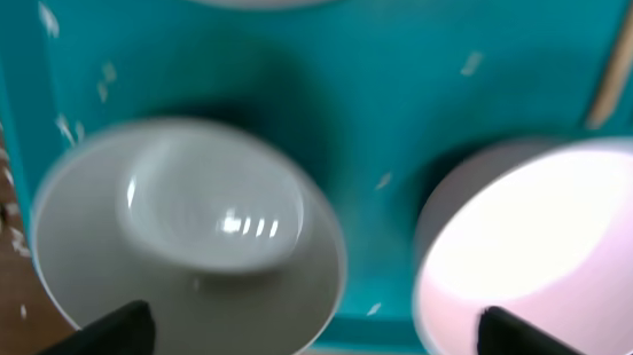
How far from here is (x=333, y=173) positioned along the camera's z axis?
178mm

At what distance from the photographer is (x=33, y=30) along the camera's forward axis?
0.500ft

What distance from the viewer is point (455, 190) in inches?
6.03

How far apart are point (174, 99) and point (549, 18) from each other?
161 millimetres

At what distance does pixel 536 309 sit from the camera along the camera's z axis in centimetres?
18.8

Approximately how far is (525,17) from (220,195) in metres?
0.151

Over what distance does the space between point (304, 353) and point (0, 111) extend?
0.198 meters

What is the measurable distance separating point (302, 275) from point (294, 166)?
52 mm

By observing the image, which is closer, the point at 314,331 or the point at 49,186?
the point at 49,186

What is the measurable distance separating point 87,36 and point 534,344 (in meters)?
0.185

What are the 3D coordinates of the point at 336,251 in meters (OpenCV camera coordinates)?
(0.008, 0.031, 0.156)

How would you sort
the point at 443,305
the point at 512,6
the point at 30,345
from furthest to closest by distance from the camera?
the point at 30,345
the point at 443,305
the point at 512,6

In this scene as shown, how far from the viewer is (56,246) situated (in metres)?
0.143

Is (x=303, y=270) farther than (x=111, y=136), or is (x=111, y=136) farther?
(x=303, y=270)

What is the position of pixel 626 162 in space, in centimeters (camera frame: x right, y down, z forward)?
(11.4, -0.6, 13.5)

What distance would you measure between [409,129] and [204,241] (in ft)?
0.373

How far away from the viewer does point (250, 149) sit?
16.6 cm

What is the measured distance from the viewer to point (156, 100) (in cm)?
16.4

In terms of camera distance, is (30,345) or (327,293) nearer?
(327,293)

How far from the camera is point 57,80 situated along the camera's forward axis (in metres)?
0.161

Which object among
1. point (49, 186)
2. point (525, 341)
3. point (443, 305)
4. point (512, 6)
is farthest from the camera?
point (443, 305)

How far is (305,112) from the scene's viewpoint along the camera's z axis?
0.167 m

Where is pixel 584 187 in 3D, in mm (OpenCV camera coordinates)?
(115, 4, 158)
